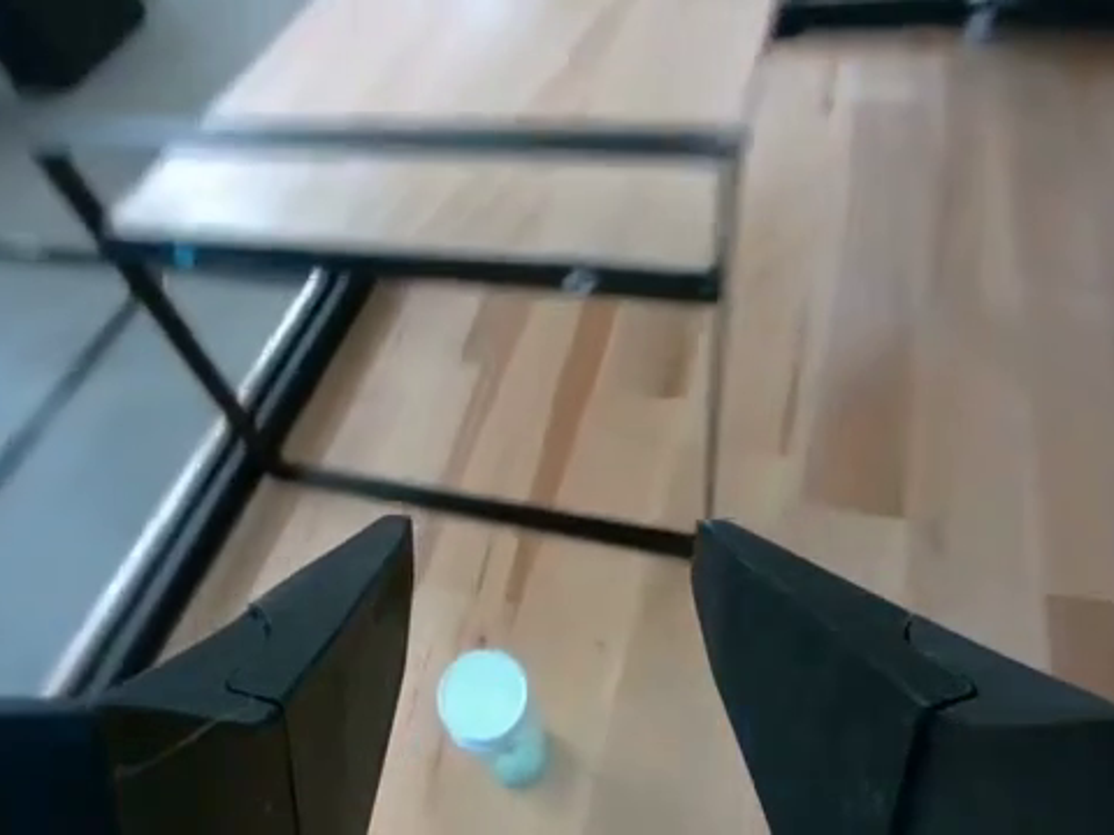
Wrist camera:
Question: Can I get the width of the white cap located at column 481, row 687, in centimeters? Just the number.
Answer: 2.5

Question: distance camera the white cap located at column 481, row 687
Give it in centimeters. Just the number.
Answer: 21.1

